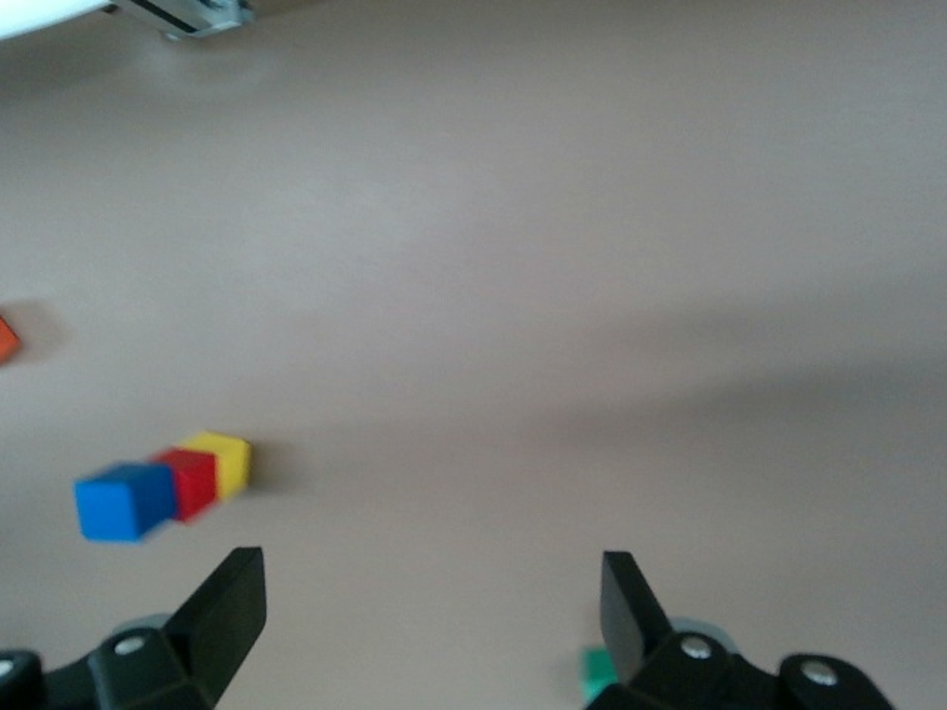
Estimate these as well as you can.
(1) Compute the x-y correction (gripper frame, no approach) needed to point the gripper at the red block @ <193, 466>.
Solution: Left: 23.0 centimetres; down: 7.1 centimetres.
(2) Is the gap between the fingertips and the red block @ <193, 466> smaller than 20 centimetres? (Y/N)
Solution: N.
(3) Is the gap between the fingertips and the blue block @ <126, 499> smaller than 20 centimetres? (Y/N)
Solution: N.
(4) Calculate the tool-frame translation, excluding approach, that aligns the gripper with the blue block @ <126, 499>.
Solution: Left: 25.0 centimetres; down: 7.7 centimetres.
